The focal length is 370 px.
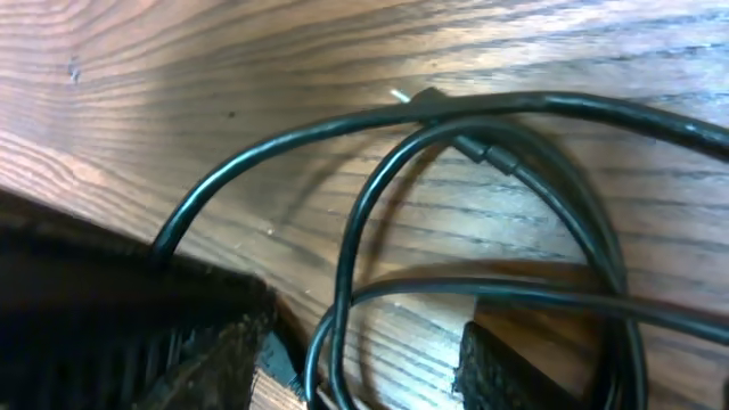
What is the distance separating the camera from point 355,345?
0.398 ft

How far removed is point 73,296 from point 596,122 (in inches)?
4.25

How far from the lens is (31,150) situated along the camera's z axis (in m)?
0.25

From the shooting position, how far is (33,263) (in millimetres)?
63

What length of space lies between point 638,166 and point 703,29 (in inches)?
1.12

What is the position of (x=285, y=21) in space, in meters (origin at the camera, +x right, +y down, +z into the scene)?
(-0.026, -0.063, 0.127)

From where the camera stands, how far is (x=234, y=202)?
147mm

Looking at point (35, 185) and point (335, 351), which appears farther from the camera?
point (35, 185)

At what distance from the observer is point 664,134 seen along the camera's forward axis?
0.08 meters

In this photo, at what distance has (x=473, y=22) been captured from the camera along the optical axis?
95 mm

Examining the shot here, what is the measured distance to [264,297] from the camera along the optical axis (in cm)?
10.5

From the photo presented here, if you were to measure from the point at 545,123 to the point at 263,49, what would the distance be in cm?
9.9

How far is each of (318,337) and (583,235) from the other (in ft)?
0.27

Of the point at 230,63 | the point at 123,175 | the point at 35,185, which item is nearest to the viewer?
the point at 230,63

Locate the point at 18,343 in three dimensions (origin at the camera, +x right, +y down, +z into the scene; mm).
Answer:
(-51, 21, 54)

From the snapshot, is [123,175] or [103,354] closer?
[103,354]

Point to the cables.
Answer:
[376,181]

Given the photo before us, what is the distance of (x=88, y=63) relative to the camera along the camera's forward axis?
202 mm
